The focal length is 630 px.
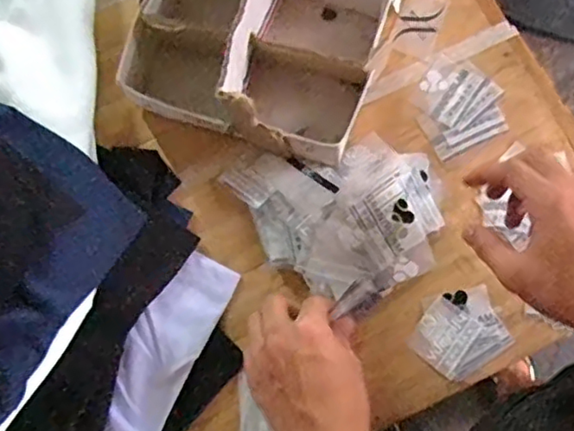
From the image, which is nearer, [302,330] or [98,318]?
[302,330]

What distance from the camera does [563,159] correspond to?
567mm

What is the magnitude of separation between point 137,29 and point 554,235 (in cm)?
38.8

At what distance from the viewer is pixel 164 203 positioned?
567 millimetres

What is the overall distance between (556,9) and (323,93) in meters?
1.056

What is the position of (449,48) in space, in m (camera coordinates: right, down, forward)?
(0.153, -0.157, 0.589)

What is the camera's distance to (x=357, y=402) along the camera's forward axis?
444 millimetres

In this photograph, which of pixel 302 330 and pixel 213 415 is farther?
pixel 213 415

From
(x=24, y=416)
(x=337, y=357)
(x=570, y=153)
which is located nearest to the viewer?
(x=337, y=357)

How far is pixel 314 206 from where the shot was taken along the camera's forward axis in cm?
54.6

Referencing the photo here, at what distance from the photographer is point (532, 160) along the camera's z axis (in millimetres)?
461

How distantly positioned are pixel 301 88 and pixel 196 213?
15.1 centimetres

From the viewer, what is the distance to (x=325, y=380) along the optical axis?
1.445ft

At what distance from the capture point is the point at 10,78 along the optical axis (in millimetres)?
545

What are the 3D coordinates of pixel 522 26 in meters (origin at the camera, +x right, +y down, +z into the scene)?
(0.539, -0.432, 1.429)

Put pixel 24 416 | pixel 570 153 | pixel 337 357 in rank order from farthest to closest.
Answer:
1. pixel 570 153
2. pixel 24 416
3. pixel 337 357

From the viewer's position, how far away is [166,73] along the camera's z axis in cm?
59.3

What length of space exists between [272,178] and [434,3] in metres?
0.236

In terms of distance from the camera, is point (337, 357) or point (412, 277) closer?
point (337, 357)

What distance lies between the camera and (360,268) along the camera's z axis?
536mm

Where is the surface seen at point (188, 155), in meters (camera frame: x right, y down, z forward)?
(-0.092, -0.056, 0.587)

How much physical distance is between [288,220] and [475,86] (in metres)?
0.219

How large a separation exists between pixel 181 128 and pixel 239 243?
0.407 feet
